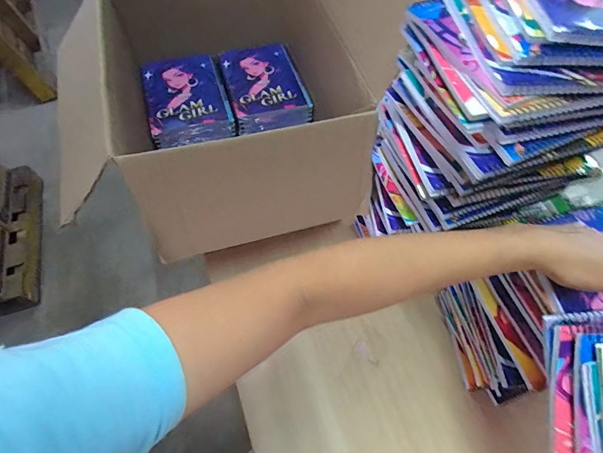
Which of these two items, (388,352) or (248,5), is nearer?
(388,352)

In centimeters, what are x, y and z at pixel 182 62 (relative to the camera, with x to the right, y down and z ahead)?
(-26.9, -36.8, 77.5)

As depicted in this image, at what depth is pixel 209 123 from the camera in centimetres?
69.8

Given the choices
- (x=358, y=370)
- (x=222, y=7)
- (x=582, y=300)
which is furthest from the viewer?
(x=222, y=7)

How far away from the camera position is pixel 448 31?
314mm

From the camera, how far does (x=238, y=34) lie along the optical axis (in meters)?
1.06

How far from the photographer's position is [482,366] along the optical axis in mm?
505

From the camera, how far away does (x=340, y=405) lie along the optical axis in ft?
1.80

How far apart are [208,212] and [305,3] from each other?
0.93m

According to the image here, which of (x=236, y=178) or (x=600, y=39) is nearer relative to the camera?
(x=600, y=39)

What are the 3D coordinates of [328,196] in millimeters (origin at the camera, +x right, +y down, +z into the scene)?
(40, -45, 515)

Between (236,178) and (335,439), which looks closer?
(236,178)

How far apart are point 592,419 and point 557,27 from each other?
12.24 inches

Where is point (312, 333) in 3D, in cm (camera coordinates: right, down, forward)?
(1.8, 18.1, 58.2)

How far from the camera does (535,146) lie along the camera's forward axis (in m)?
0.31

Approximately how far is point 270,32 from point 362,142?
0.84 meters

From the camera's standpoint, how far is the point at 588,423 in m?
0.28

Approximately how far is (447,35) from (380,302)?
0.25 m

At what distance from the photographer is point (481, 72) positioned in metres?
0.29

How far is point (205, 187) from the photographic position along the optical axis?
0.46m

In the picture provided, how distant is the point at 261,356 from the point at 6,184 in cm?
219.3

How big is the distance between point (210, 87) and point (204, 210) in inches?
15.03

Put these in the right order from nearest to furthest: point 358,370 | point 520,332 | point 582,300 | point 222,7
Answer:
point 582,300, point 520,332, point 358,370, point 222,7
